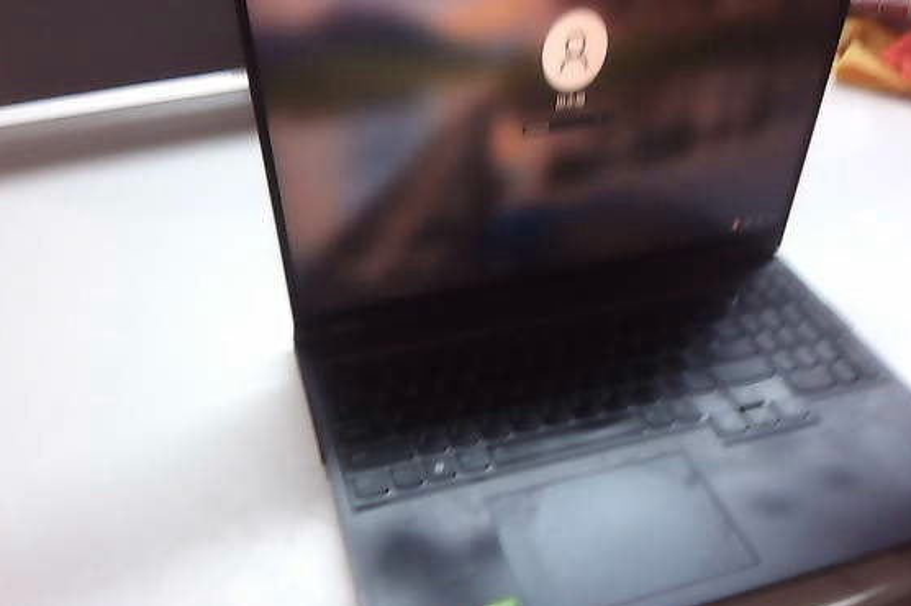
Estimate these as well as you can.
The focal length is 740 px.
What is the true length of the touchpad at <629, 533>, not its size in pixels? Tell me briefly.
Answer: 0.12 m end to end.
